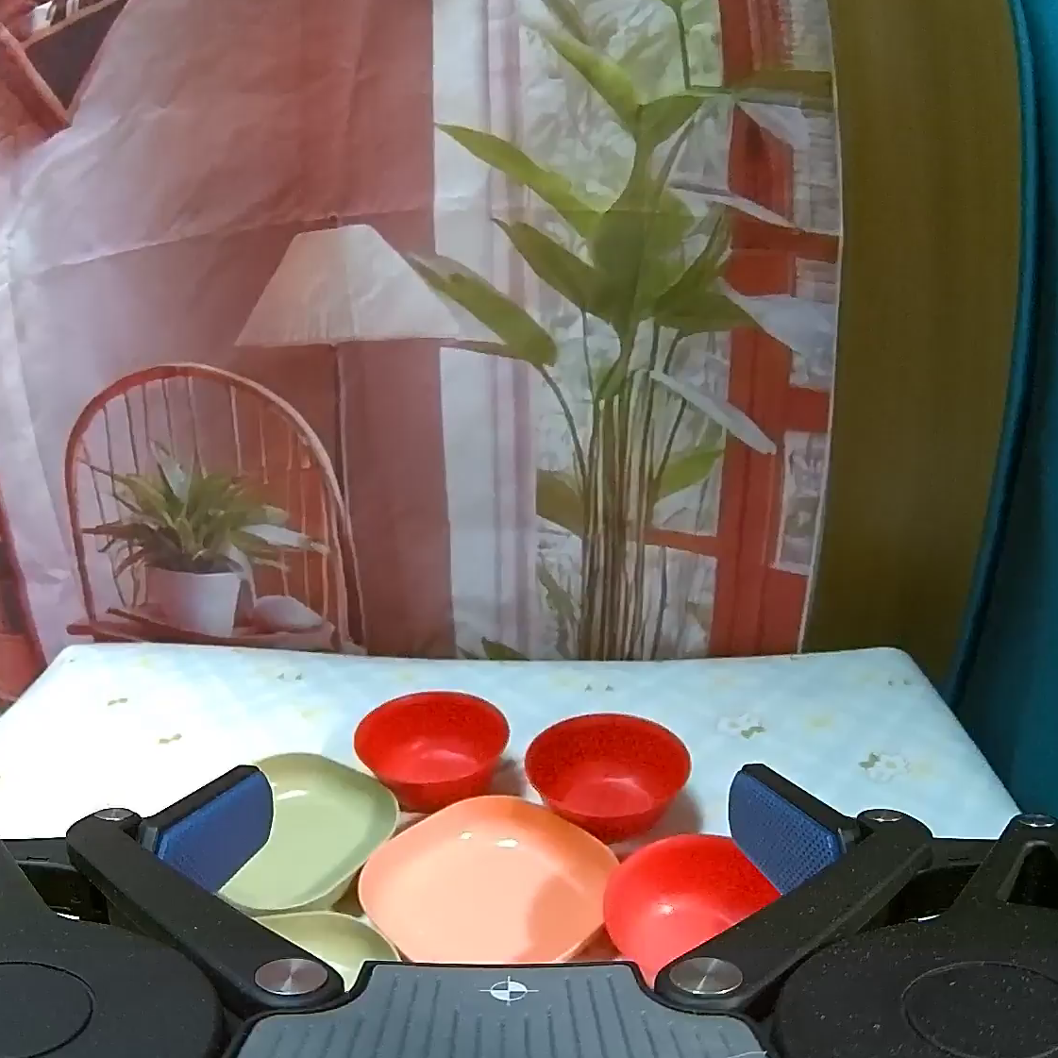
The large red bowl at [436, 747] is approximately 108 millimetres in width.
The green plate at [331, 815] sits 500 millimetres from the camera.
